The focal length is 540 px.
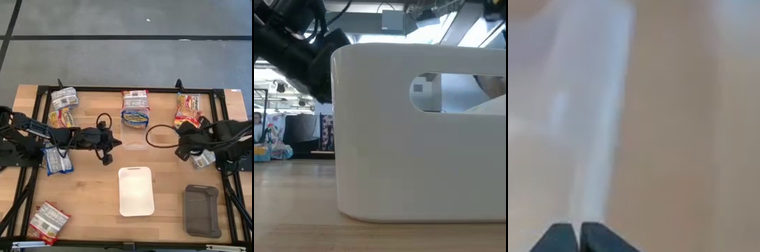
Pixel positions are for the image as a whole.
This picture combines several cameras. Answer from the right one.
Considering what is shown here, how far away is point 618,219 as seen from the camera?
0.809 ft

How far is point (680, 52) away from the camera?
1.080 ft

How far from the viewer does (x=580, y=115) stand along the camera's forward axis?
0.934ft

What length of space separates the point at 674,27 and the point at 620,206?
0.450ft

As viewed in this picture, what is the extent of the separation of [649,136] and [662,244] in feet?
0.203

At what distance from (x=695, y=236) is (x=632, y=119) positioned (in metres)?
0.072

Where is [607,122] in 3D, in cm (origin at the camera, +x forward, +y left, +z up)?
(28.4, 1.5, 0.2)

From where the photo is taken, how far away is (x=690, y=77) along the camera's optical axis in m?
0.316

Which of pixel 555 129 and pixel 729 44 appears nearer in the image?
pixel 555 129

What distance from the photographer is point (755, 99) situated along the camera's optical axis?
0.312 metres

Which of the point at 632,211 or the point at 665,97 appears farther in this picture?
the point at 665,97

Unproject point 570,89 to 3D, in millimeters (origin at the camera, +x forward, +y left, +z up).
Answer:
(297, 35, 20)

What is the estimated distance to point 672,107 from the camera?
298 mm

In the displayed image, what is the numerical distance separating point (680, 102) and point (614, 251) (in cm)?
21.6

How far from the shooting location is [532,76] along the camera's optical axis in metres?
0.299

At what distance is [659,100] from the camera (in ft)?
0.986
